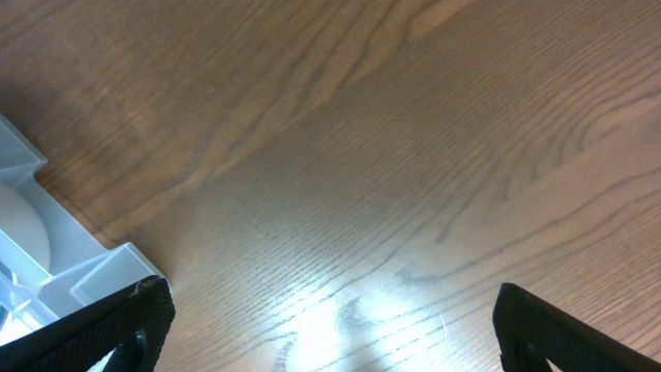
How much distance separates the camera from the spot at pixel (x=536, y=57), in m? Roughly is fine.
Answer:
I'd estimate 0.31 m.
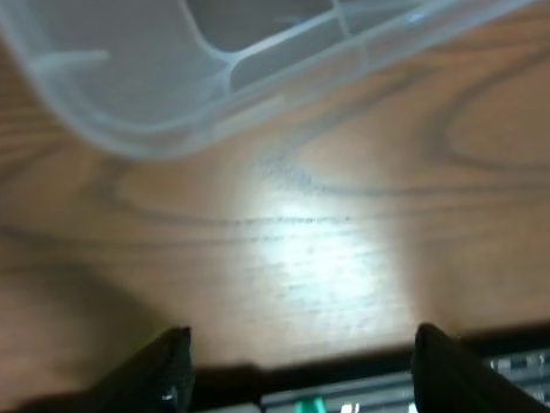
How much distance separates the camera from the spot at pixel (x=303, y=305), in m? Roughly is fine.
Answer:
I'd estimate 0.28 m.
